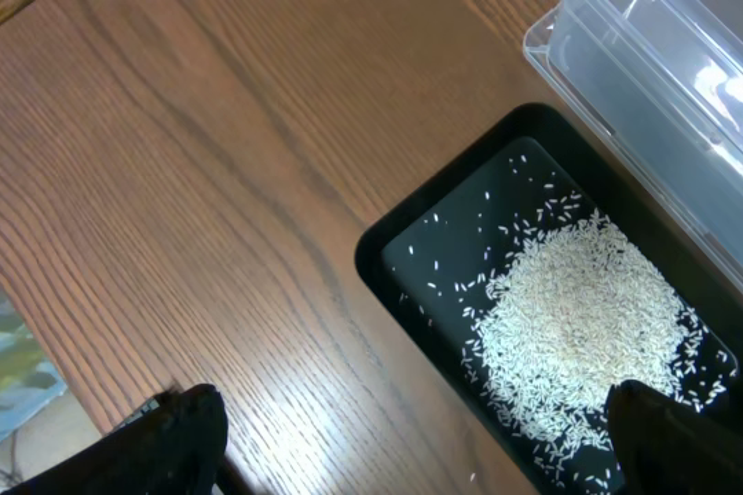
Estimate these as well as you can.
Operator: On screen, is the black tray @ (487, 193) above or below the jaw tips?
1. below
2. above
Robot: 2. above
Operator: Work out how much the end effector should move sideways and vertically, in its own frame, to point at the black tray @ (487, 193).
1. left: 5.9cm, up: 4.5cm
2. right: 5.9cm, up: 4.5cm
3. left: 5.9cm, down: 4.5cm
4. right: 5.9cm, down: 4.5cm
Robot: 4. right: 5.9cm, down: 4.5cm
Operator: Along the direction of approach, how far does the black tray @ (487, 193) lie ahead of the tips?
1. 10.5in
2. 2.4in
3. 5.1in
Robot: 1. 10.5in
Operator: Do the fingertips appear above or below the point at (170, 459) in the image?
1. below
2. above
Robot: 2. above
